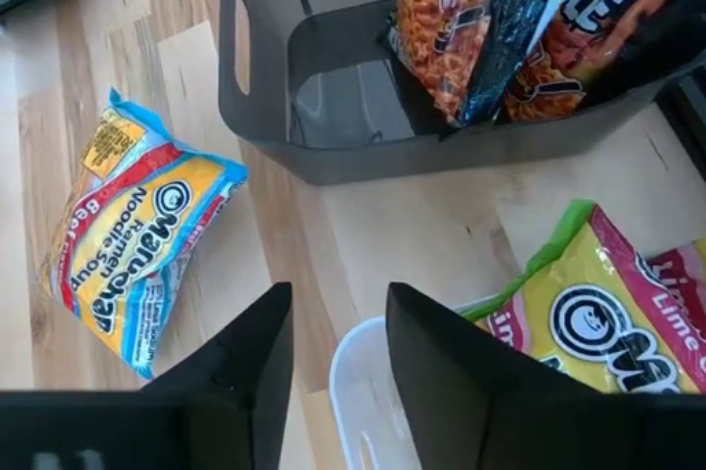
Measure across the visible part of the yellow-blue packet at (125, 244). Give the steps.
Real size ≈ 11.6 cm
Endpoints: (87, 324), (177, 139)
Size in the image = sqrt((177 - 87)^2 + (324 - 139)^2) = 206 px
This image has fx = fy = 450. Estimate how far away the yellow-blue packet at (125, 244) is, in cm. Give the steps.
Distance from the camera = focal length * real size / size in the image = 450 * 11.6 / 206 = 25.3 cm
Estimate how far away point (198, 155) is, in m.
0.25
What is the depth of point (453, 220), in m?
0.24
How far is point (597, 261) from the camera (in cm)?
13.9
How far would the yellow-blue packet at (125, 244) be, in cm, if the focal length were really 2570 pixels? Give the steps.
Distance from the camera = focal length * real size / size in the image = 2570 * 11.6 / 206 = 144.7 cm
